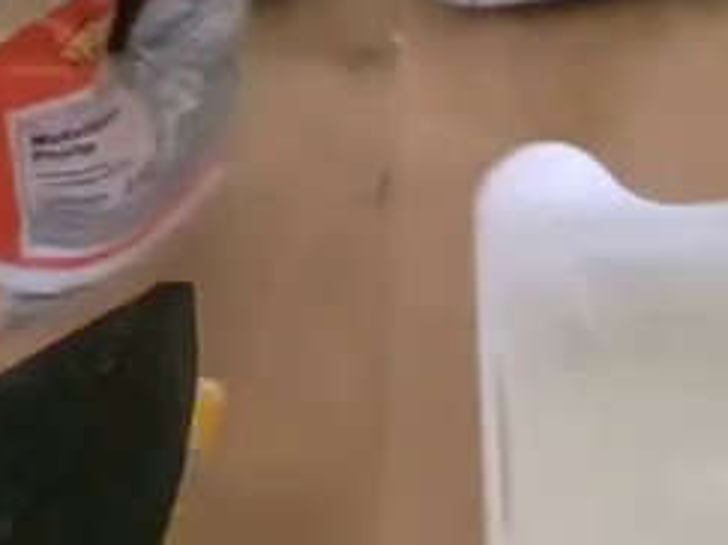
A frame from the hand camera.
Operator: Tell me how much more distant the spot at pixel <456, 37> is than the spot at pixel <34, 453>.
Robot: 35.3 centimetres
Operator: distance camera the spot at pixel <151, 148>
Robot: 26.1 centimetres
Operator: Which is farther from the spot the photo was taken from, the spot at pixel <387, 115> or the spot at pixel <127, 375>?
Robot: the spot at pixel <387, 115>
